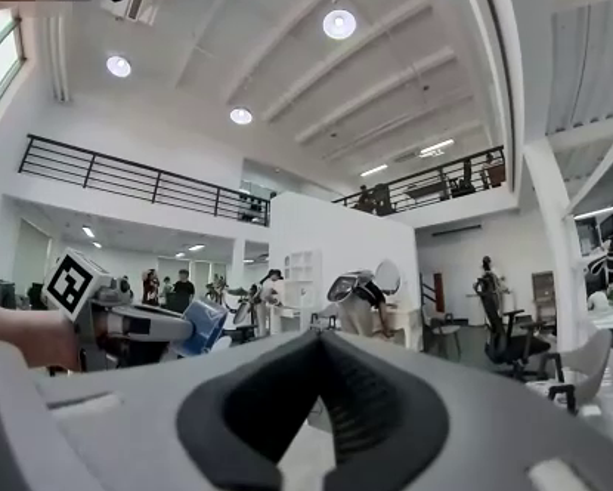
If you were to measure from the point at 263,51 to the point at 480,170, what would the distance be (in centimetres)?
562.7

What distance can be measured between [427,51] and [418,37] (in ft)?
1.527

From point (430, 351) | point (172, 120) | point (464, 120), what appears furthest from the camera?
point (464, 120)

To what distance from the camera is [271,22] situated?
3410 millimetres

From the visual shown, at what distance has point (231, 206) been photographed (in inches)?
230.19

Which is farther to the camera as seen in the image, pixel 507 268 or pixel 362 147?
pixel 362 147

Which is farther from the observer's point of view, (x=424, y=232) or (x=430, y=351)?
(x=424, y=232)

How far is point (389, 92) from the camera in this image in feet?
16.470

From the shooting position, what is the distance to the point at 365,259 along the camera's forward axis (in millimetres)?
3911

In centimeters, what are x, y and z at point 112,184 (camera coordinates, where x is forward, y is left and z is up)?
(395.6, 427.6, 123.0)

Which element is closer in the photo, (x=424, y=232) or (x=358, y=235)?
(x=358, y=235)

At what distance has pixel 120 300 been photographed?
232mm

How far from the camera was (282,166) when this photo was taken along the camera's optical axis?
702.3 cm

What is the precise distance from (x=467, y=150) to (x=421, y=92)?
110.72 inches

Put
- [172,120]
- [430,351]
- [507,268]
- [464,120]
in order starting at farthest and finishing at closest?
[464,120] > [172,120] > [507,268] > [430,351]

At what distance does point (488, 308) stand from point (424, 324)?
1.520 m

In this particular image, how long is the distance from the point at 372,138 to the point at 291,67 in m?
3.684

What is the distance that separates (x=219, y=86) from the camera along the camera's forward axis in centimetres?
508.5

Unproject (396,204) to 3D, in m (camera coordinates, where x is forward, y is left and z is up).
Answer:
(5.453, -2.344, 1.035)

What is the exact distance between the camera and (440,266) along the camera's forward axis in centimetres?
494.7

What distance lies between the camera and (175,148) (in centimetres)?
494.5

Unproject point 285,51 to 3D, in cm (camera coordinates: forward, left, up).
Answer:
(416.6, 56.1, 458.5)

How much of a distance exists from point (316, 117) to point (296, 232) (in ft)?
13.049
